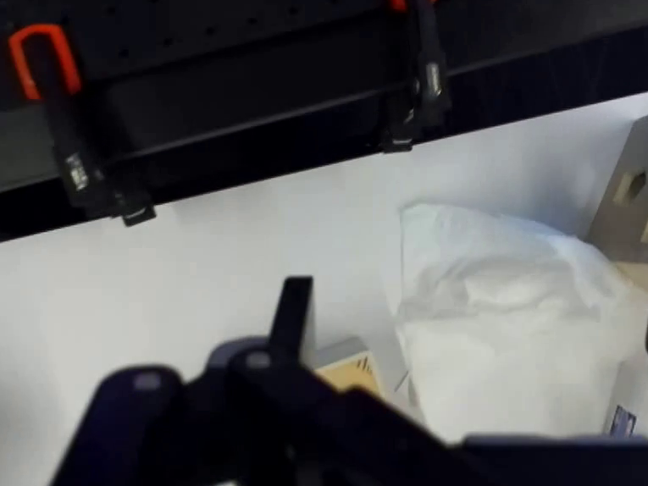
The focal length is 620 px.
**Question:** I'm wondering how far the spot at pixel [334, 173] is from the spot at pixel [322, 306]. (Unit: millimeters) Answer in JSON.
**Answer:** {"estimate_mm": 112}

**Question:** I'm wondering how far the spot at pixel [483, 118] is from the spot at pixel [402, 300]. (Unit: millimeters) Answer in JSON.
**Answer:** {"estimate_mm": 964}

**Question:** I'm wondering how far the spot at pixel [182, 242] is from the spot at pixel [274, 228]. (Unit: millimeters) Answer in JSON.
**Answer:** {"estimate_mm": 76}

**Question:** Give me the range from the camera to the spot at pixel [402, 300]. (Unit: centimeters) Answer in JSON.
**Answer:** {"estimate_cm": 53.4}

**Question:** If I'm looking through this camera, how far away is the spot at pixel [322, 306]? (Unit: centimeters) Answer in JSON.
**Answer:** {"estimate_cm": 52.8}

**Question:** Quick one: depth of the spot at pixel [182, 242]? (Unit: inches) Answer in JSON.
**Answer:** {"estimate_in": 20.4}

